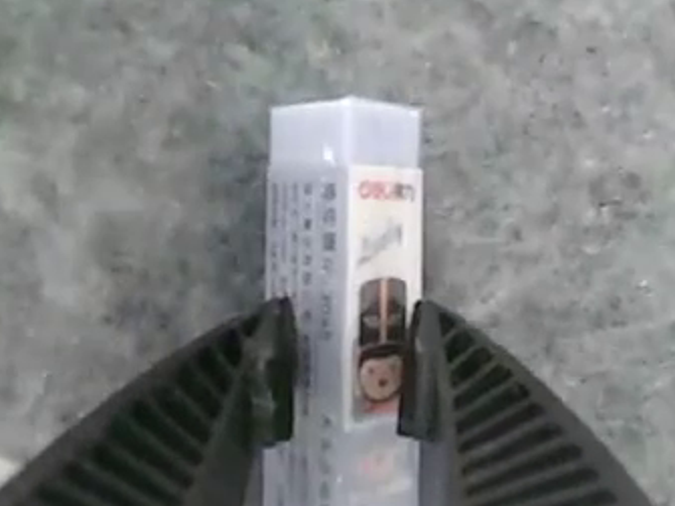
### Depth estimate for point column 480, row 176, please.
13.1 centimeters

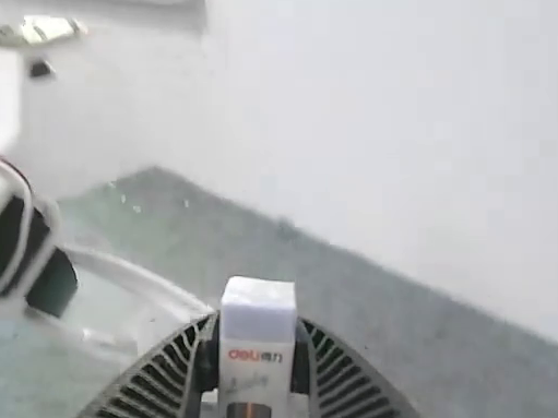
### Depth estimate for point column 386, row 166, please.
50.9 centimeters

